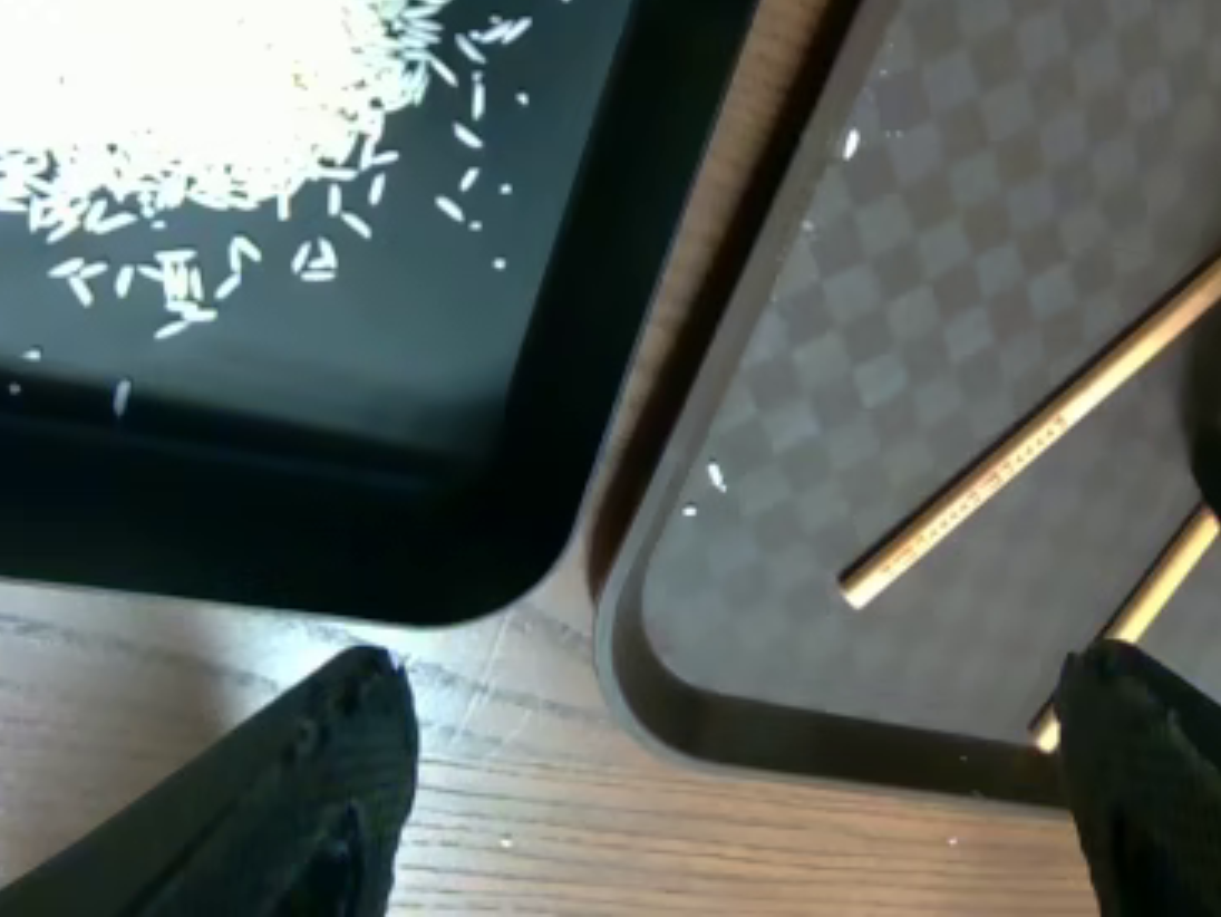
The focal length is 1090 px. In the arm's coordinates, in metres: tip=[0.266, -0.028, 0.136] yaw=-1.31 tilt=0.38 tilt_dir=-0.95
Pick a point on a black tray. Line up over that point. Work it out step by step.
Black tray: pixel (336, 470)
Spot straight below the gripper: (478, 264)
Error right in the picture ≈ -0.033 m
Error up in the picture ≈ -0.043 m
Picture right, in the arm's axes = (cos(yaw), sin(yaw)) = (cos(-1.31), sin(-1.31)) = (0.258, -0.966)
Picture up, in the arm's axes = (-sin(yaw), cos(yaw)) = (0.966, 0.258)
Move = error right · picture right + error up · picture up = -0.033 · (0.258, -0.966) + (-0.043) · (0.966, 0.258) = (-0.050, 0.021) m
New position = tip + move = (0.266, -0.028) + (-0.050, 0.021) = (0.216, -0.007) m
Distance to move = √((-0.050)² + 0.021²) = 0.054 m
Lined up before moving (within 0.02 m)? 0.054 ≥ 0.02, so no
